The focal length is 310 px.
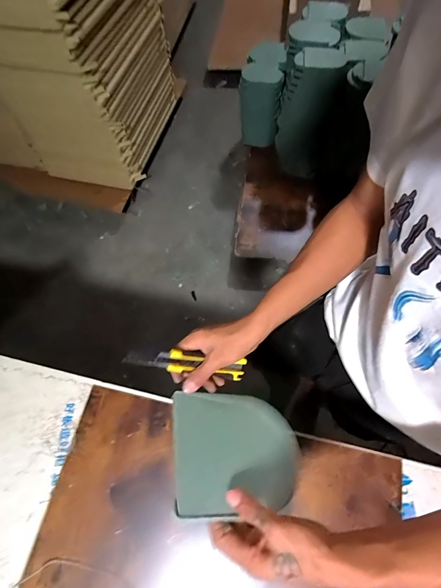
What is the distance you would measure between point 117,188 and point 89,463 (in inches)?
63.19

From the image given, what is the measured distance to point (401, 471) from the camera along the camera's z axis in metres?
0.512

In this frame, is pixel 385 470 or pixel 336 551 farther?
pixel 385 470

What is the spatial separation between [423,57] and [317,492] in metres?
0.574

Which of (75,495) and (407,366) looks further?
(75,495)

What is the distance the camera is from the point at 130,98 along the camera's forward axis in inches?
67.66

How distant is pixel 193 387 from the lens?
16.61 inches

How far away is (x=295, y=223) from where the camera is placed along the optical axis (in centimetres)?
158.2

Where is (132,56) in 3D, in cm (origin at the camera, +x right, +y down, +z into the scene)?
(-48.5, -131.0, 168.6)

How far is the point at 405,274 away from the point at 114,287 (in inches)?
55.12

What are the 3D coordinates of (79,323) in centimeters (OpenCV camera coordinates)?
(-65.9, 13.7, 142.4)

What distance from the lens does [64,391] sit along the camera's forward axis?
0.601m

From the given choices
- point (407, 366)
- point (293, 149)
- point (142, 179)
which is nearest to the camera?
point (407, 366)

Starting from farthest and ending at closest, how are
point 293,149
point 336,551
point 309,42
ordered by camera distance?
1. point 293,149
2. point 309,42
3. point 336,551

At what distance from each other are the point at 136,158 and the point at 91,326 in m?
0.986

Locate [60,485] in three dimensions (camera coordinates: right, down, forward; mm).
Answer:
(-280, 335, 535)

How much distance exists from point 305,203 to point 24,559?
163.3 cm

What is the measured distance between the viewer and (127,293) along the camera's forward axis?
1.508 m

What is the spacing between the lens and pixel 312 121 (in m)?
1.520

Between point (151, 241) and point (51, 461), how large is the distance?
1.406 metres

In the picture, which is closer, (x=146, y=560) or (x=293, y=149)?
(x=146, y=560)

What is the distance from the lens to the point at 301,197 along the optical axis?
1.626 metres

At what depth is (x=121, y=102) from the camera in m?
1.585
